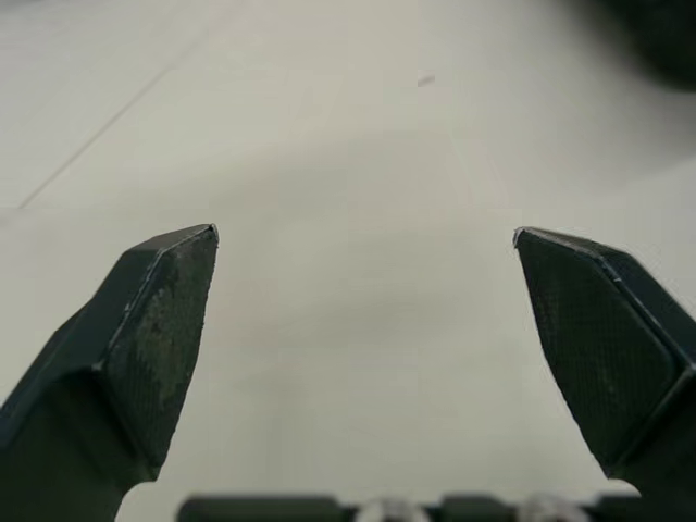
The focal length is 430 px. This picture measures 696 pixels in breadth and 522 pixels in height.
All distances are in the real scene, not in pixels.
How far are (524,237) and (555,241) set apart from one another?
0.50 inches

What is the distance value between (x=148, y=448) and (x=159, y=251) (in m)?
0.030

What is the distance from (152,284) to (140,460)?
0.027 meters

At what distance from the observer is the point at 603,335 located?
0.221 ft

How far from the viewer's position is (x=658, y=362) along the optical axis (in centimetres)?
5.7

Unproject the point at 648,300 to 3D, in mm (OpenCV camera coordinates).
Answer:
(44, 6, 62)

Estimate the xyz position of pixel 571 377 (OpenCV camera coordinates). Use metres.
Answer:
(0.040, 0.021, 0.077)

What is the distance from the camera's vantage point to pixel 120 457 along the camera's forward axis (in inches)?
2.45

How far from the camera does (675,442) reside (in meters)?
0.057

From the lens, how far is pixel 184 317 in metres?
0.077

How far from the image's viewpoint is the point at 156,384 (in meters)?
0.066

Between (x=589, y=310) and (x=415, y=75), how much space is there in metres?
0.160

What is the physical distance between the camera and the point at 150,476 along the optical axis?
0.067m

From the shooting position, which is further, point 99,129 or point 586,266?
point 99,129

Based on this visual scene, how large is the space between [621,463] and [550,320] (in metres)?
0.027

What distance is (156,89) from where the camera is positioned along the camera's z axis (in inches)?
10.48

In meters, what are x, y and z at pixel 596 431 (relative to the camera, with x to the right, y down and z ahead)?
(0.041, 0.029, 0.071)

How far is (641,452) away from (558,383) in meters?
0.020

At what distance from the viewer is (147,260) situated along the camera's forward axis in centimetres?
6.8

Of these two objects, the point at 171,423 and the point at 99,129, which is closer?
the point at 171,423

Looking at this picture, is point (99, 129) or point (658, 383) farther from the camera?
point (99, 129)
